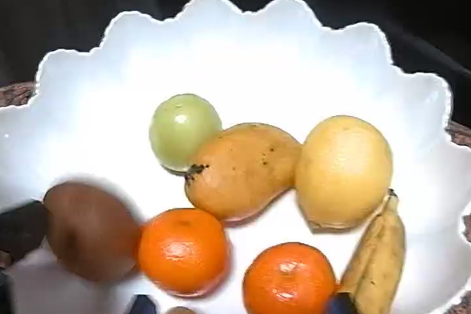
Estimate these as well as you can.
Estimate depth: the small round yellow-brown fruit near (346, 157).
about 20.4 centimetres

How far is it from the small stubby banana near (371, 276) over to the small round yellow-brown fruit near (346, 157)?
about 6.5 centimetres

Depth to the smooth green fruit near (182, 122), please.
about 23.6 centimetres

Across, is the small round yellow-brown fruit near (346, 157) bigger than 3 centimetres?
yes

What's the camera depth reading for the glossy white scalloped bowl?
about 28.0 centimetres

